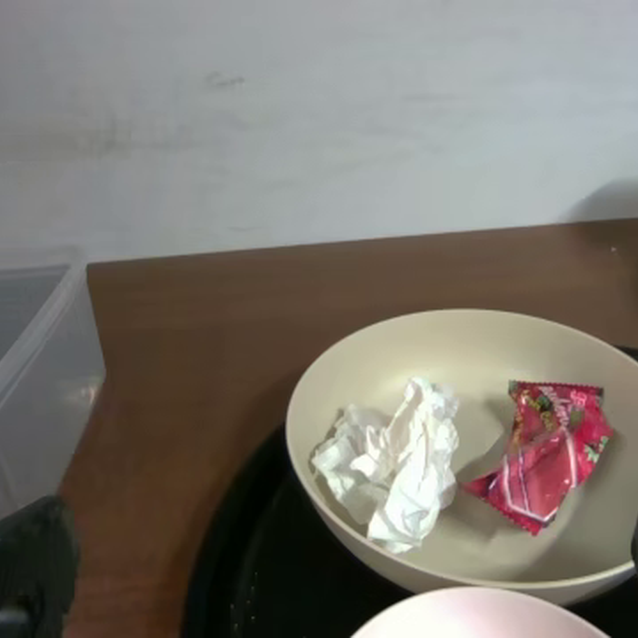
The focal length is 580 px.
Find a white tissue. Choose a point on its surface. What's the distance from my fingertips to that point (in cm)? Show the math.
Where the fingertips would meet: pixel (353, 524), depth ≈ 9.5 cm
White tissue: pixel (383, 463), depth ≈ 28.2 cm
Ahead = object depth - fingertip depth = 28.2 - 9.5 = 18.7 cm
Right of the fingertips ≈ 1.3 cm
Down from the fingertips ≈ 3.6 cm
Distance = √(ahead² + right² + down²) = √(18.7² + 1.3² + 3.6²) = 19.1 cm
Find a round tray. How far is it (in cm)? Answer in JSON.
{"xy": [280, 583], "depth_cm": 26.9}
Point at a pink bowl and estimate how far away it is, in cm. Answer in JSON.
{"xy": [466, 612], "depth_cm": 21.7}
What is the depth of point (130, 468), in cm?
34.5
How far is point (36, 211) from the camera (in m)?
0.57
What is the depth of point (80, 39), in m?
0.50
